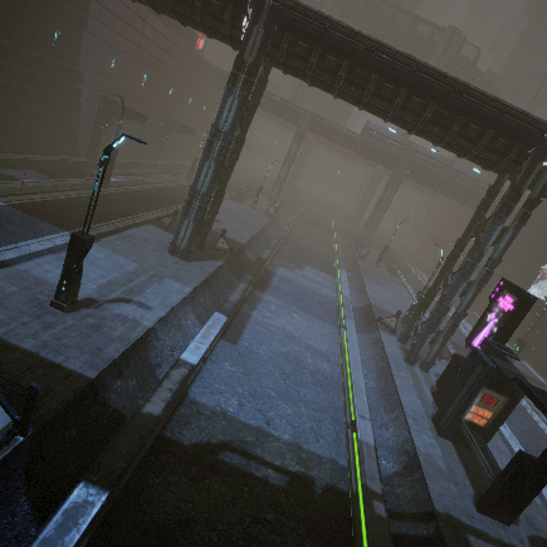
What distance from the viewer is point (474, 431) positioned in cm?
1456

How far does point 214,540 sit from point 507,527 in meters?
8.96

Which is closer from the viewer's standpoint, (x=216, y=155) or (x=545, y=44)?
(x=216, y=155)

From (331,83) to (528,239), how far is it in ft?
108

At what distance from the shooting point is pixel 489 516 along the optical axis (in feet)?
37.9

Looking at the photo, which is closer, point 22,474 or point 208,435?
point 22,474

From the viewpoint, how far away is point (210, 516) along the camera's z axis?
9.19 meters

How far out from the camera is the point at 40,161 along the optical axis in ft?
86.9

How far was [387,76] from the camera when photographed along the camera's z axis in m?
17.2

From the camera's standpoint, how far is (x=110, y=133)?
3519 cm

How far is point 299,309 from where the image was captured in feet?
80.6

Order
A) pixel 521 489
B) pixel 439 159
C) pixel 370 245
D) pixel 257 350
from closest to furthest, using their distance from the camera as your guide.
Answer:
pixel 521 489
pixel 257 350
pixel 439 159
pixel 370 245

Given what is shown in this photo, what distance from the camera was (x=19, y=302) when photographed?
11985mm

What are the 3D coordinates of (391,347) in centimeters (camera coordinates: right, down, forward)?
(655, 414, 2184)

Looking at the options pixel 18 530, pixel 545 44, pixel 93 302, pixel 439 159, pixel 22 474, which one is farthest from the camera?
pixel 545 44

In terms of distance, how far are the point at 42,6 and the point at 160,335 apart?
68.1 feet

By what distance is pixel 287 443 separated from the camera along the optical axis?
12690 mm

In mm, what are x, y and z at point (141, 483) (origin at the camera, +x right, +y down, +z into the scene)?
(-3101, 4970, 9281)

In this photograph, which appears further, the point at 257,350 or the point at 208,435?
the point at 257,350

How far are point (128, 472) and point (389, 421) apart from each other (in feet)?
33.7

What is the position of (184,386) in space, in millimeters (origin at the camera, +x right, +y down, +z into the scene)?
(-2870, 3693, 12891)

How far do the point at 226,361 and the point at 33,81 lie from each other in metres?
21.0

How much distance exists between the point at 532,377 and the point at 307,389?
2156cm
